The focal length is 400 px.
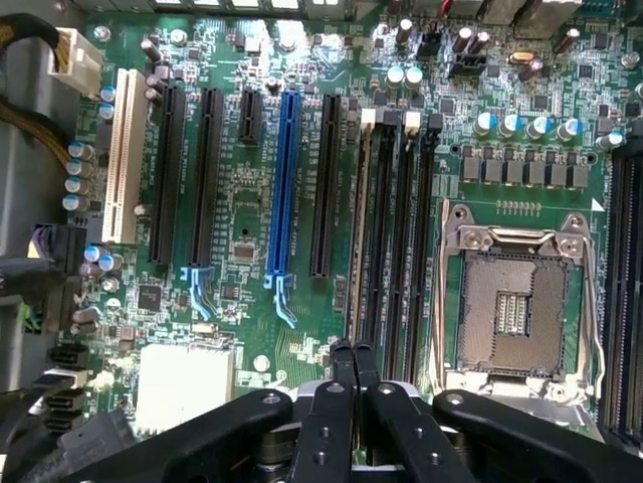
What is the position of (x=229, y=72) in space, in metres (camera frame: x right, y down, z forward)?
(-0.048, -0.091, 0.206)

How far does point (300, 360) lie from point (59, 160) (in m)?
0.162

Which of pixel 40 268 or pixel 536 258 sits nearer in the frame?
pixel 40 268

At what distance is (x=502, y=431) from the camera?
89 mm

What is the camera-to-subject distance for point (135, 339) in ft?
0.669

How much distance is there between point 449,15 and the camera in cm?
19.8

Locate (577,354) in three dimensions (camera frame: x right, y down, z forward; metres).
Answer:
(0.125, 0.053, 0.191)

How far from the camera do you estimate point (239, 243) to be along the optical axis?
0.203 metres

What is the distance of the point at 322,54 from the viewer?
8.02 inches

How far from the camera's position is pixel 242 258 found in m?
0.203

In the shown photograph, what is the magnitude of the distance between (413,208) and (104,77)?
176 millimetres

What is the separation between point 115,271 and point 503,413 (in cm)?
19.0

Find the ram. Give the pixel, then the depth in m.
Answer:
[356, 225], 0.198 m

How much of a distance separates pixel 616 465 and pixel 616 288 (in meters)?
0.145

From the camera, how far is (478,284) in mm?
193

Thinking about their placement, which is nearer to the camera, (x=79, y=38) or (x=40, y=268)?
(x=40, y=268)

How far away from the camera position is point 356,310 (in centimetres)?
19.7

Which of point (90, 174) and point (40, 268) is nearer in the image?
point (40, 268)
